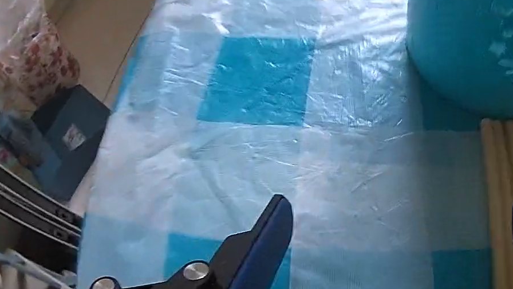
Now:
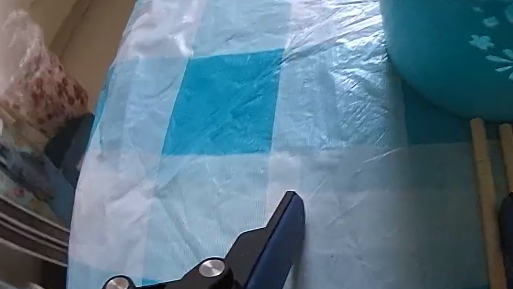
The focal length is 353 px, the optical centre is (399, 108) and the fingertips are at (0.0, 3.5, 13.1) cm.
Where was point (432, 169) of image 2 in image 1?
[443, 151]
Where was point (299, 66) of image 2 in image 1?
[330, 55]
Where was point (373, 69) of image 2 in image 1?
[395, 64]
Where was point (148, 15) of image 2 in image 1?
out of view
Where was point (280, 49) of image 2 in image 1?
[312, 38]
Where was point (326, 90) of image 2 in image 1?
[354, 78]
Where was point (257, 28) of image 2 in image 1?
[291, 17]
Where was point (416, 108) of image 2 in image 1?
[430, 99]
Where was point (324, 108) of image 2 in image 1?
[352, 92]
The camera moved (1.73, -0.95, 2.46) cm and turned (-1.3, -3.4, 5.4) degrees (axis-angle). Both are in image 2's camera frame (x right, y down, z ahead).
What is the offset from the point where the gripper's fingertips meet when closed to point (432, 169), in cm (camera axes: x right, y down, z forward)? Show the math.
Match in image 1: (443, 151)
Lens distortion: small
Corrected for the turn = (443, 151) rotated by (1.3, 3.4, -5.4) degrees = (468, 138)
Shift in x = 468 - 432 = 36 px
Pixels from centre = 468 - 399 = 69 px
Depth = (focal length * move right - pixels from centre * move ahead) / shift = (353 * 1.73 - 69 * 2.46) / 36 = (610.69 - 169.74) / 36 = 440.95 / 36 = 12.2 cm
Right of the camera = (x - centre x) * depth / focal length = (432 - 399) * 12.2 / 353 = 1.1 cm
Down from the camera = (y - centre y) * depth / focal length = (169 - 108) * 12.2 / 353 = 2.1 cm
From the fingertips = (right, down, depth) - fingertips = (1.1, 2.1, 12.2) - (0.0, 3.5, 13.1) = (1.1, -1.4, -0.9) cm
Between the fingers? maybe
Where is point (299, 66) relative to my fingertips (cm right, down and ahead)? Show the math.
Match in image 1: (330, 55)
Lens distortion: small
Corrected for the turn = (330, 55) rotated by (1.3, 3.4, -5.4) degrees = (346, 53)
Shift in x = 346 - 299 = 47 px
Pixels from centre = 346 - 399 = -53 px
Depth = (focal length * move right - pixels from centre * move ahead) / shift = (353 * 1.73 - (-53) * 2.46) / 47 = (610.69 - (-130.38)) / 47 = 741.07 / 47 = 15.8 cm
Right of the camera = (x - centre x) * depth / focal length = (299 - 399) * 15.8 / 353 = -4.5 cm
Down from the camera = (y - centre y) * depth / focal length = (66 - 108) * 15.8 / 353 = -1.9 cm
From the fingertips = (right, down, depth) - fingertips = (-4.5, -1.9, 15.8) - (0.0, 3.5, 13.1) = (-4.5, -5.4, 2.7) cm
Between the fingers? no
